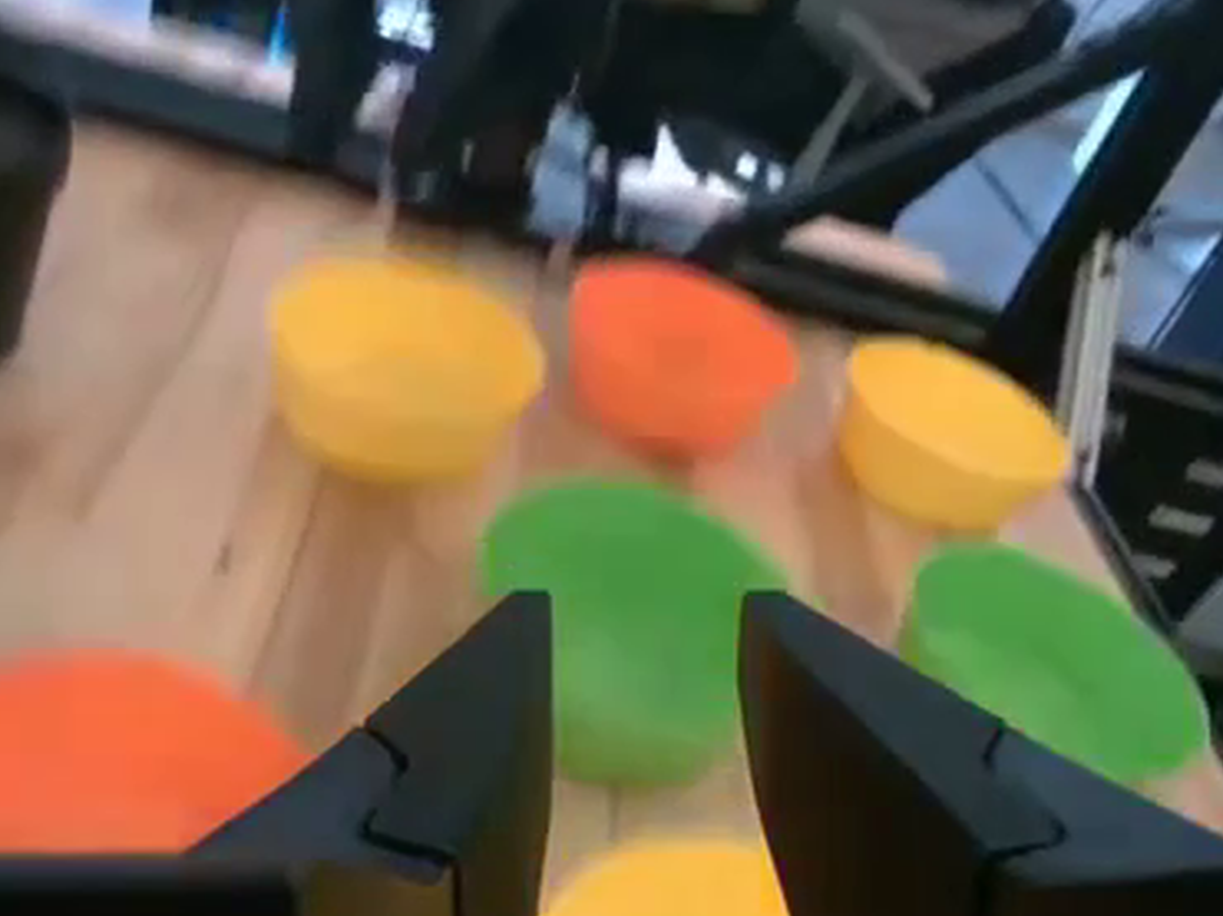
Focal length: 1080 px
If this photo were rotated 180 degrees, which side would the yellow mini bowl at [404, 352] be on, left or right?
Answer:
Right.
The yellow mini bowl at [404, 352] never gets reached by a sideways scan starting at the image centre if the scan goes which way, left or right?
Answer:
Right.
